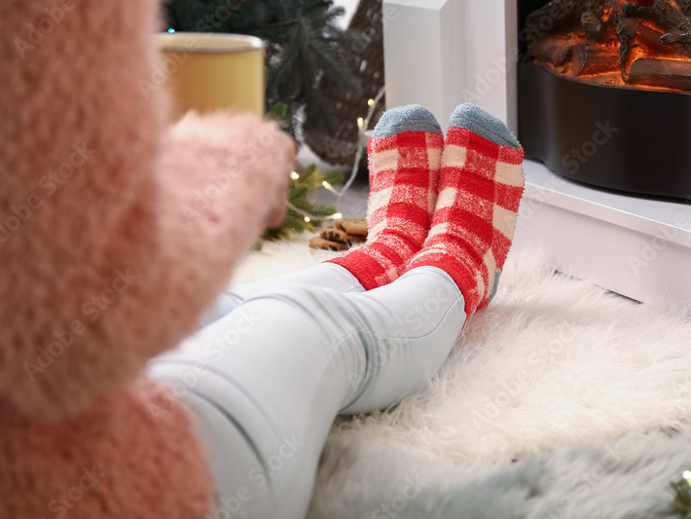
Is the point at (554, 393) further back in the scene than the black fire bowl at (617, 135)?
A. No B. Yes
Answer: A. No
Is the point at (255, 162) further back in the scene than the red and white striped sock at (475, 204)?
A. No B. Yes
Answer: A. No
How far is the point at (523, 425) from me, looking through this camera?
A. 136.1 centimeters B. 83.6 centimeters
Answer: A. 136.1 centimeters
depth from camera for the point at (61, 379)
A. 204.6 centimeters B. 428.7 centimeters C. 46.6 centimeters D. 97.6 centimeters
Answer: D. 97.6 centimeters
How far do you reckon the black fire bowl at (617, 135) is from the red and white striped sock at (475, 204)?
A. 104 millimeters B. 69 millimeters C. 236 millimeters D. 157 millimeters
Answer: C. 236 millimeters
